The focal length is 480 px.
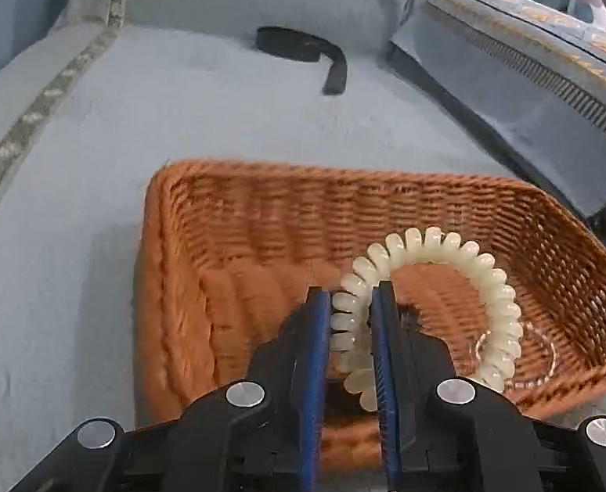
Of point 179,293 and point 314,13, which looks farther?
point 314,13

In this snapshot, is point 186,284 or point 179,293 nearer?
point 179,293

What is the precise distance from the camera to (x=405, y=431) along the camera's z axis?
7.5 cm

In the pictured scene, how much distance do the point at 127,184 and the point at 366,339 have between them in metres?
0.299

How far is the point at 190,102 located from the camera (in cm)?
55.3

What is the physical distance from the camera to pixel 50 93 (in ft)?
1.654

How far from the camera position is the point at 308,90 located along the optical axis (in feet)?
2.269

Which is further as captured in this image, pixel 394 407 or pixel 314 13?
pixel 314 13

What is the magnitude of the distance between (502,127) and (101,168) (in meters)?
0.559

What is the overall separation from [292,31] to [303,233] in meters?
0.778

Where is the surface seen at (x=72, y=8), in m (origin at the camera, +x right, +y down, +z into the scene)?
(-0.501, -0.476, 0.840)

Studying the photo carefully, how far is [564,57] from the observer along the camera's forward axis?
58.8cm

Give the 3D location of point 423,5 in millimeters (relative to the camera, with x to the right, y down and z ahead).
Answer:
(269, -542, 970)

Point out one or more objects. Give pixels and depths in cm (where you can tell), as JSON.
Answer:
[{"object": "cream spiral coil bracelet", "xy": [444, 291]}, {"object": "black strap", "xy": [307, 52], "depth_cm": 90.4}, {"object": "orange wicker basket", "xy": [229, 291], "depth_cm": 27.6}]

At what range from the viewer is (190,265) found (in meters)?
0.270

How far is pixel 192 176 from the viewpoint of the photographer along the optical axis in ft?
0.891

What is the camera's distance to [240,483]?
0.234 feet

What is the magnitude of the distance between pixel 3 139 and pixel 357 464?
42.1cm
